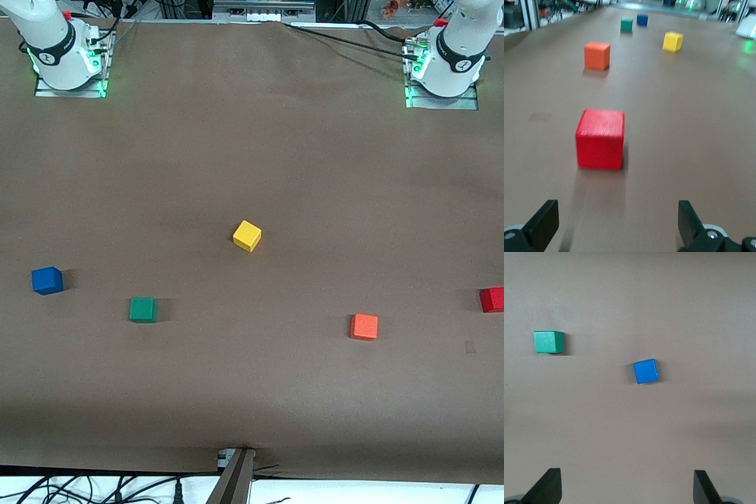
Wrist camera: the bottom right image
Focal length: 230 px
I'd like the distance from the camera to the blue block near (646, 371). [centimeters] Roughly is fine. Roughly 52 cm.
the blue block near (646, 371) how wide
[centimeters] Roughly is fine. The blue block near (646, 371): about 5 cm.
